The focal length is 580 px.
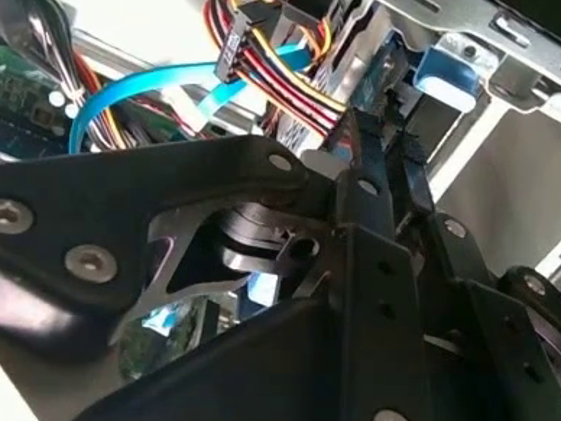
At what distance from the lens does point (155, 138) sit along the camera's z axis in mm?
268

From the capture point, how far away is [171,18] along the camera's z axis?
301 mm

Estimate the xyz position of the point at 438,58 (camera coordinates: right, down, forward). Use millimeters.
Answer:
(41, -39, 143)

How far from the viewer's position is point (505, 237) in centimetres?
22.0

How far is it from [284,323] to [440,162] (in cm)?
9.9

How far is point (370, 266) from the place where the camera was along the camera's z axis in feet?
0.29

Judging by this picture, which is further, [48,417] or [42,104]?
[42,104]

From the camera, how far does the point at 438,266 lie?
0.11 m

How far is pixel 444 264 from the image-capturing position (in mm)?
111

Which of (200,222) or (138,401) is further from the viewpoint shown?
(200,222)

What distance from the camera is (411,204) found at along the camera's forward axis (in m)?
0.13

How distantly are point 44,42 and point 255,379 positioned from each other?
19.9cm

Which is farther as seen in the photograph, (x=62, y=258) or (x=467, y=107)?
(x=467, y=107)

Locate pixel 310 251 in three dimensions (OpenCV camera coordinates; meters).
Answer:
(0.006, 0.008, 0.110)

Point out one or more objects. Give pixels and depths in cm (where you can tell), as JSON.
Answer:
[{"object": "disk", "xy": [444, 81], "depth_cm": 14.1}, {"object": "silver cage", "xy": [525, 116]}]

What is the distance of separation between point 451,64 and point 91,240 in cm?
10.4

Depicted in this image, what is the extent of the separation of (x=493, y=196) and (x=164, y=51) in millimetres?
187

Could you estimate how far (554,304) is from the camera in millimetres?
112
